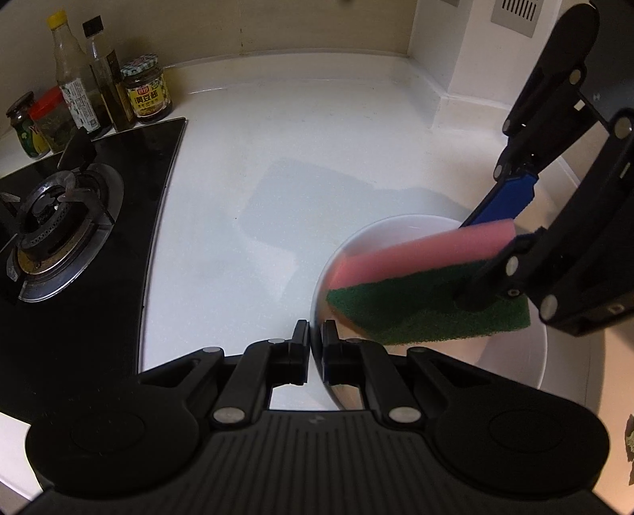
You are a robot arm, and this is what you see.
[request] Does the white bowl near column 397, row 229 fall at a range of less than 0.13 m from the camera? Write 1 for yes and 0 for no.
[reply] 0
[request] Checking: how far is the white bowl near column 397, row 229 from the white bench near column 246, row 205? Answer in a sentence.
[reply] The direct distance between the white bowl near column 397, row 229 and the white bench near column 246, row 205 works out to 0.162 m.
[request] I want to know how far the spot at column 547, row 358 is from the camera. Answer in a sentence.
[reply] The spot at column 547, row 358 has a depth from the camera of 0.211 m.
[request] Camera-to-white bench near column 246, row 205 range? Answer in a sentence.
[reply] The depth of the white bench near column 246, row 205 is 0.292 m.
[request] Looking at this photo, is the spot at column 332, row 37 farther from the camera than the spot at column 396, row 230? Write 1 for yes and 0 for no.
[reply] 1
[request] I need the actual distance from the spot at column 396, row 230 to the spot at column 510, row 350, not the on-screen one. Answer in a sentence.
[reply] The spot at column 396, row 230 and the spot at column 510, row 350 are 0.122 m apart.
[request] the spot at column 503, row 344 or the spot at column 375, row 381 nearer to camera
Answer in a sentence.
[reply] Comparing the spot at column 503, row 344 with the spot at column 375, row 381, the nearer to the camera is the spot at column 375, row 381.
